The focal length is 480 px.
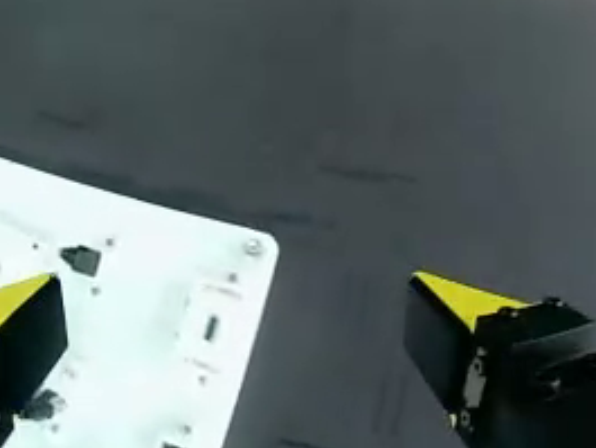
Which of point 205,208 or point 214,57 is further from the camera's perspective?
point 214,57

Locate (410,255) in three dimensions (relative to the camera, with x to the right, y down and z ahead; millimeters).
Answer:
(64, 19, 268)

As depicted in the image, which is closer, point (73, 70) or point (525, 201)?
point (525, 201)

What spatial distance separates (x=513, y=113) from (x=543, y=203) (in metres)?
0.06

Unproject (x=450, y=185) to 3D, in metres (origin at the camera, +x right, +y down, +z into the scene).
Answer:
(0.091, -0.020, 0.274)

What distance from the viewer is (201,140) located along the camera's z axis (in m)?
0.29

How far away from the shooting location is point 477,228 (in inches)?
10.52

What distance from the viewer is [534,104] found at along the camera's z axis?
0.28m

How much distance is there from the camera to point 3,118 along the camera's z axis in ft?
1.02

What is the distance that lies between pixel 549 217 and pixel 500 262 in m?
0.04

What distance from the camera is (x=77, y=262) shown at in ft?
0.90

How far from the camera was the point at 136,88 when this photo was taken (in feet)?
1.00

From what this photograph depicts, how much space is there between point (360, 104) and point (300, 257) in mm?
102

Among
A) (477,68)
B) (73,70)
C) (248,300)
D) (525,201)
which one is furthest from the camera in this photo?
(73,70)

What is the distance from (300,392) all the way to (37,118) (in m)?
0.26

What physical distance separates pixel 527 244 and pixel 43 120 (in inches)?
13.24

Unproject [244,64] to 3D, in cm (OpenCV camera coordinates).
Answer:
(-3.6, -10.6, 30.3)

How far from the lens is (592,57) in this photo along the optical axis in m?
0.28

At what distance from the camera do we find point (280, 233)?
0.28m

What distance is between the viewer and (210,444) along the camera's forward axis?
0.798 ft

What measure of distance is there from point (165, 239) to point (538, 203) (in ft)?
0.74

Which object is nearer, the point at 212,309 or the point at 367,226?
the point at 212,309

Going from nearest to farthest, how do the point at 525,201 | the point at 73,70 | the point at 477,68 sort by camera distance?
the point at 525,201 → the point at 477,68 → the point at 73,70
